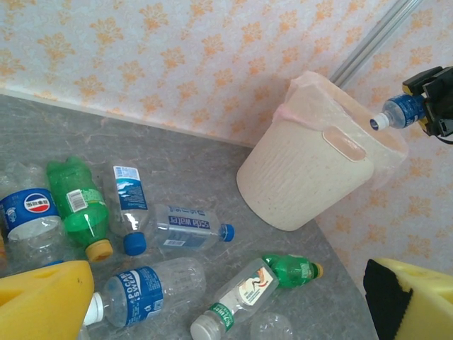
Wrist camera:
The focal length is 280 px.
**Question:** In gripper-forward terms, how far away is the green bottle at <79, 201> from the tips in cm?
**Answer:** Estimated 23.8 cm.

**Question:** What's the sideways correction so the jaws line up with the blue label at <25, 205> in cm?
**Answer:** I'd say 23.8 cm to the left.

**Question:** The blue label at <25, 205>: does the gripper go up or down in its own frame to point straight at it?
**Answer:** For pointing at the blue label at <25, 205>, the required vertical shift in the gripper frame is down.

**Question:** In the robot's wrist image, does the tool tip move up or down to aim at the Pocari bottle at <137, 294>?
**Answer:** Go down to aim at the Pocari bottle at <137, 294>.

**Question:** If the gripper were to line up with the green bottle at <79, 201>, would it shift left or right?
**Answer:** From what I can see, left.

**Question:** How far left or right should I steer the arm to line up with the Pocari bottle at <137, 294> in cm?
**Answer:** 10.3 cm to the left or so.

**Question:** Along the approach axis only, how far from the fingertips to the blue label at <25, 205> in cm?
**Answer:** About 20.3 cm, forward only.

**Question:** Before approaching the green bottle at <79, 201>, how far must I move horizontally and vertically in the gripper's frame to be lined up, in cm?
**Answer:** The sideways and vertical offset from the gripper's axis to the green bottle at <79, 201> is 19.4 cm to the left and 12.3 cm down.

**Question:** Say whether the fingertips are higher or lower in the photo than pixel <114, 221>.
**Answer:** The fingertips are lower in the photo.

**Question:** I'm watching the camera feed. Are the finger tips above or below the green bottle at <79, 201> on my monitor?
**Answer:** In the 2D image, the finger tips are below the green bottle at <79, 201>.

